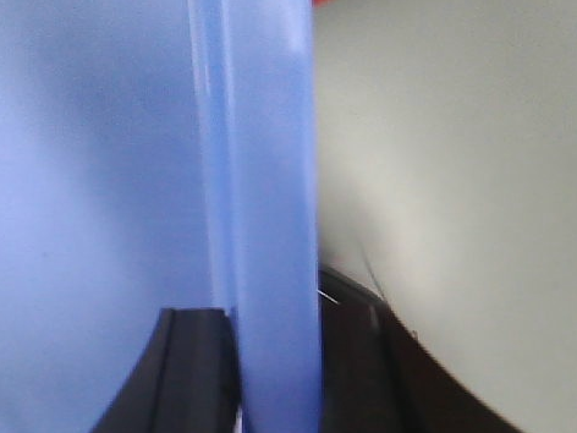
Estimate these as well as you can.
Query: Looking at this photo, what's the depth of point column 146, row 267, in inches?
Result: 6.5 inches.
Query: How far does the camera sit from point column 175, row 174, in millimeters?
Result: 159 millimeters.
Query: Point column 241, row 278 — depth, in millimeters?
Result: 100 millimeters.
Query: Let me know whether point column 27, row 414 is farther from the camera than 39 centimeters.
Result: Nope.
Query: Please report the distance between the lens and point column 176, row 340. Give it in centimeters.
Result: 9.8 centimeters.
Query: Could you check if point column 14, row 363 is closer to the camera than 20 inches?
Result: Yep.
